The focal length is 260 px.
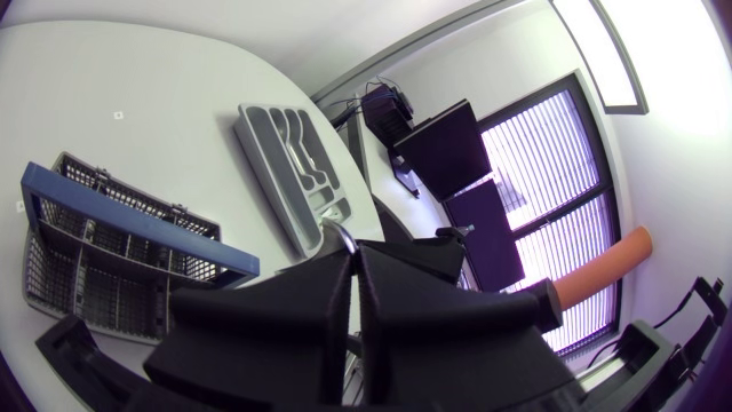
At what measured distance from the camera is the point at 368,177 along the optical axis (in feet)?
3.66

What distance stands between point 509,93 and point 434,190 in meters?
1.17

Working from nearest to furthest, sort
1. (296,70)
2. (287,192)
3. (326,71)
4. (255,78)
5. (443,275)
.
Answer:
1. (443,275)
2. (287,192)
3. (255,78)
4. (296,70)
5. (326,71)

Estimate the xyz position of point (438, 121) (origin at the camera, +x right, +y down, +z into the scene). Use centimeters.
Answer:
(41.0, -31.9, 120.1)

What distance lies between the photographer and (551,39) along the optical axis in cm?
153.2

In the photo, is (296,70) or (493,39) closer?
(296,70)

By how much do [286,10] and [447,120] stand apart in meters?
0.89

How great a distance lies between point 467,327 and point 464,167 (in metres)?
1.59

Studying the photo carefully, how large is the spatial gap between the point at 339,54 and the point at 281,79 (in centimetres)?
45.2

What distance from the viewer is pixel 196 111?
0.45 metres

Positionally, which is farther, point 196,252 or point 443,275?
point 443,275

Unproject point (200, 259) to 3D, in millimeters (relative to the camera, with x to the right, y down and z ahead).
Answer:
(-109, 51, 155)

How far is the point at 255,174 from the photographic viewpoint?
21.06 inches

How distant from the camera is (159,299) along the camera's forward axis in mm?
190

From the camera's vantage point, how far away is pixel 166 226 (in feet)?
0.45

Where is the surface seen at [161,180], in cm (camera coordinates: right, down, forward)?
(-31.1, -1.1, 33.3)

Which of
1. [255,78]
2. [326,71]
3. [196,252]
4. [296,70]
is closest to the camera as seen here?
[196,252]

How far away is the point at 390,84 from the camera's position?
1468mm

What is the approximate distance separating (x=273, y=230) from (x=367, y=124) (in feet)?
3.34

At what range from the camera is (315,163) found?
0.76m

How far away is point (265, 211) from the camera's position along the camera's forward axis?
0.52 metres

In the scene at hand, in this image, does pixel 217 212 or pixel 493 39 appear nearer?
pixel 217 212

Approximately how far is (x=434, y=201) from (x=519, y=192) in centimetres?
91.2
